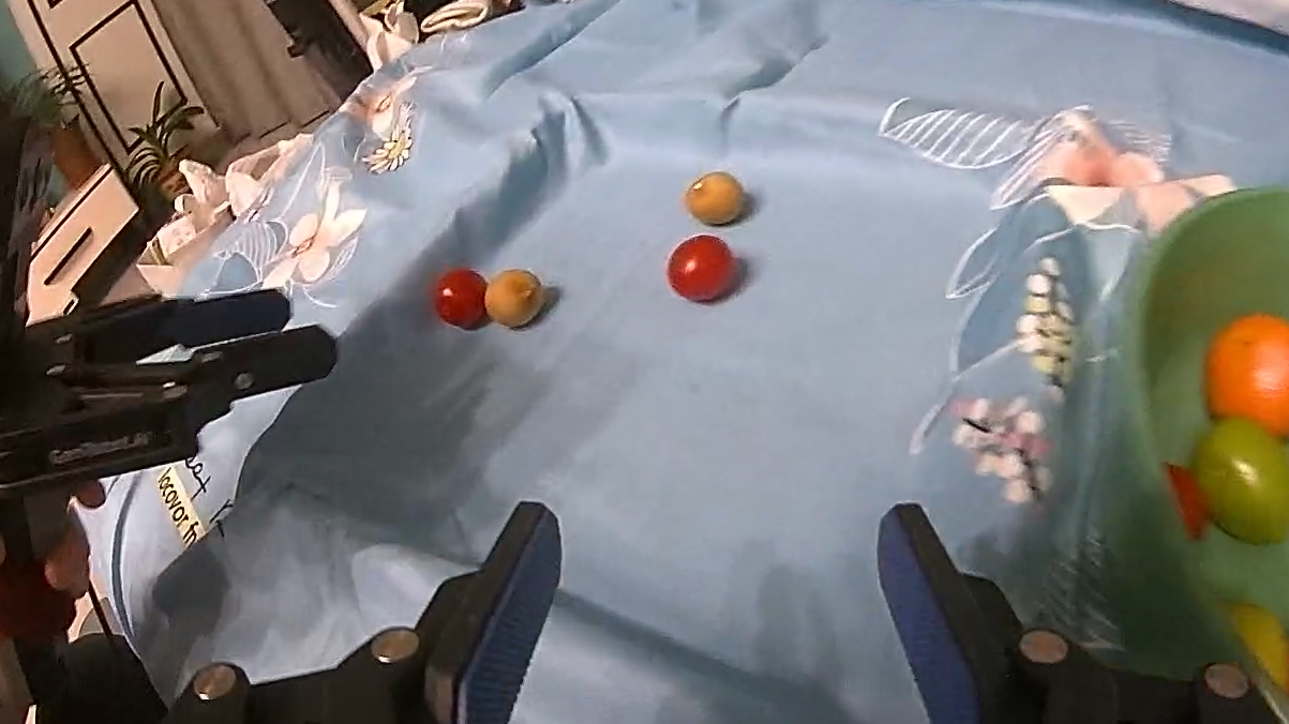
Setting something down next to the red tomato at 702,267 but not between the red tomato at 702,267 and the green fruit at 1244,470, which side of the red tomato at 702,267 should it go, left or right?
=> Left
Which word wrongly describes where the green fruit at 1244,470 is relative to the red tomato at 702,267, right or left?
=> Left
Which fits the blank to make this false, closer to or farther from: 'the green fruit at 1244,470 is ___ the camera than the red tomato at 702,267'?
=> Farther from
